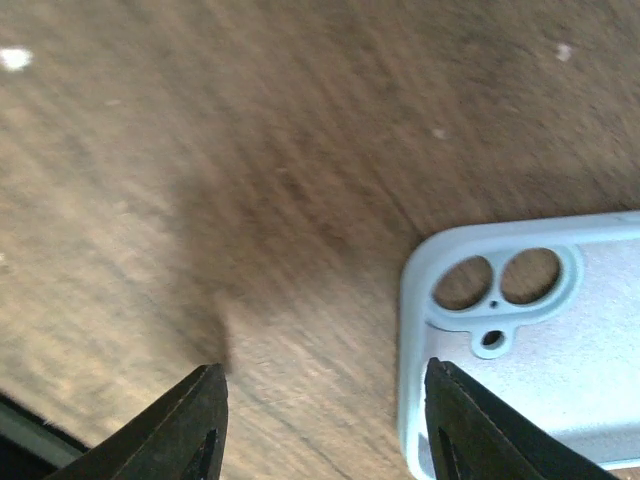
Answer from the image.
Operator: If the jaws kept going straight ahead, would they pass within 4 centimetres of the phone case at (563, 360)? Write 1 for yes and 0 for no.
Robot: 0
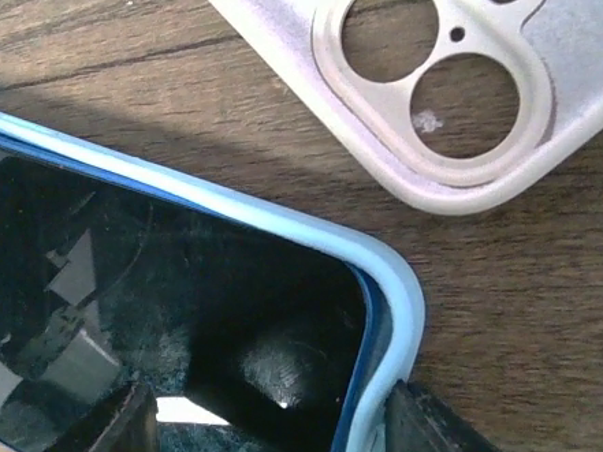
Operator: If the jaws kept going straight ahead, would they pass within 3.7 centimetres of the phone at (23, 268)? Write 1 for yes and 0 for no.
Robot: 0
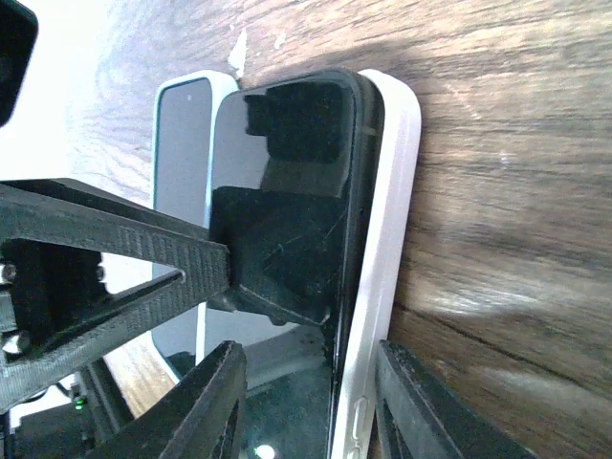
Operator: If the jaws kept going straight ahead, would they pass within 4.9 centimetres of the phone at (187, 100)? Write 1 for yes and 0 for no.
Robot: 0
